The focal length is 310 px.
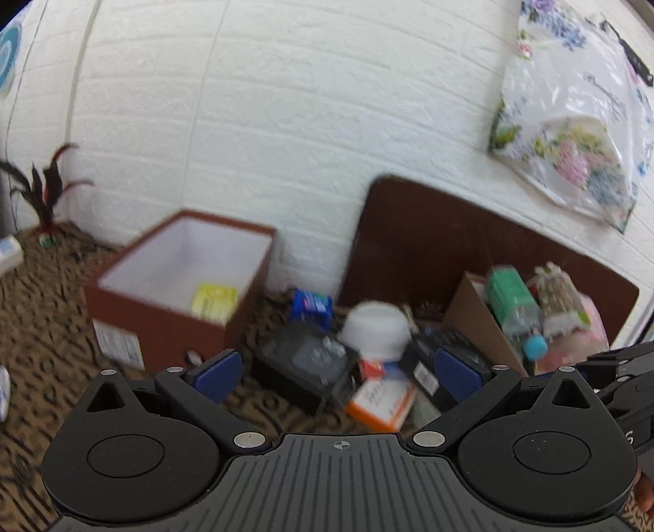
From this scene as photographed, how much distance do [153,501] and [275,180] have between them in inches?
19.72

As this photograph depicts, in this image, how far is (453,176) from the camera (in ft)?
1.596

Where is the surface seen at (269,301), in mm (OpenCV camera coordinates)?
(-118, 41, 513)

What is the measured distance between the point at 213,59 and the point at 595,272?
918mm

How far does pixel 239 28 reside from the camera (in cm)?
35.6

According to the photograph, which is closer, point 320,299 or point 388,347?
point 388,347

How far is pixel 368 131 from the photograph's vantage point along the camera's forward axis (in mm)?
452

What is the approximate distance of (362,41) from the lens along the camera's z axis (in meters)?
0.378

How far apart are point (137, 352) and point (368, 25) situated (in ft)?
1.865

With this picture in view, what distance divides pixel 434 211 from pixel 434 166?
3.05 inches

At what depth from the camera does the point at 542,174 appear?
0.461m

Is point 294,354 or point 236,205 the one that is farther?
point 236,205

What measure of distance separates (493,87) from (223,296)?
0.579 metres

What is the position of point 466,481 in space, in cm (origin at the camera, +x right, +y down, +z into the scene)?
(2.4, 3.8, 4.4)

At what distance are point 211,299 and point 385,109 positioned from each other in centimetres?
40.5

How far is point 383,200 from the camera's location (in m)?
0.492

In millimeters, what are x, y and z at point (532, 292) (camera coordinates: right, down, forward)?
(303, 23, 409)

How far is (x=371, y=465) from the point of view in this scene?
0.165 ft

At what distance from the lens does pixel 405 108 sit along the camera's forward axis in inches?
17.06

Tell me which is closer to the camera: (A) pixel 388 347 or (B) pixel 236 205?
(A) pixel 388 347

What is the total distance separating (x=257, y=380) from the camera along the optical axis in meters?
0.354
